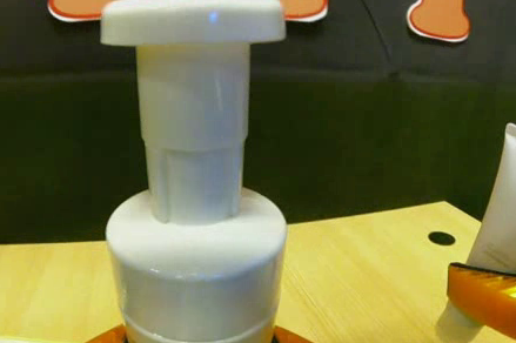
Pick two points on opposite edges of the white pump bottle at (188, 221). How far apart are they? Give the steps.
Actual span ≈ 4.6 cm
Edges: (107, 222), (284, 220)
Span in pixels = √((284 - 107)² + (222 - 220)²) = 177 px
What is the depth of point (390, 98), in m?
0.59
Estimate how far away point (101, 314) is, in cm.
48.2
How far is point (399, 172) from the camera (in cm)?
67.2
